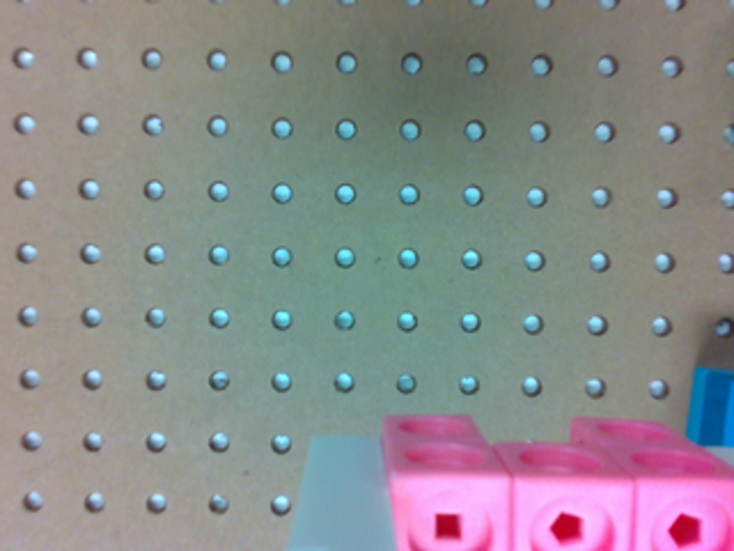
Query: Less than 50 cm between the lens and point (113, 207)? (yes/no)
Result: Yes
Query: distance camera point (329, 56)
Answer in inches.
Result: I'd say 10.9 in.
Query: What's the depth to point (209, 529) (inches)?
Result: I'd say 11.4 in.
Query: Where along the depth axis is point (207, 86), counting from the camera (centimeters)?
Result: Depth: 27.7 cm.
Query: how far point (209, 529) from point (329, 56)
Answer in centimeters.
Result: It comes to 19.6 cm.
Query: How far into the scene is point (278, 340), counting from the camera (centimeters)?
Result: Maybe 28.4 cm.
